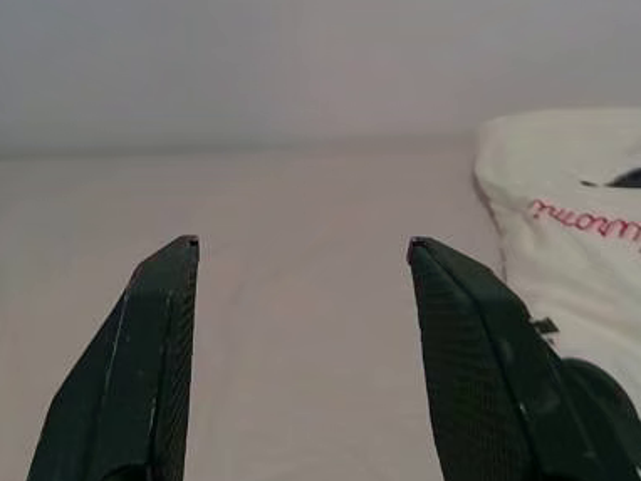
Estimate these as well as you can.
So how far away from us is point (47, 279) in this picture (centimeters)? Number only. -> 82.7
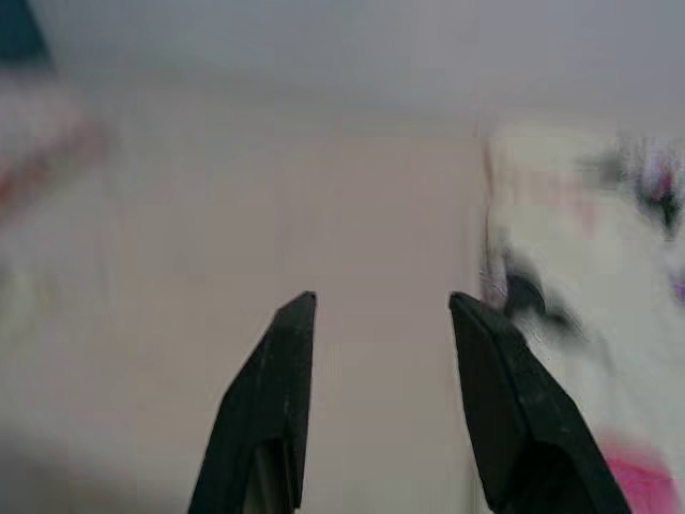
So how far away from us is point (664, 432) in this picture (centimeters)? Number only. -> 41.7
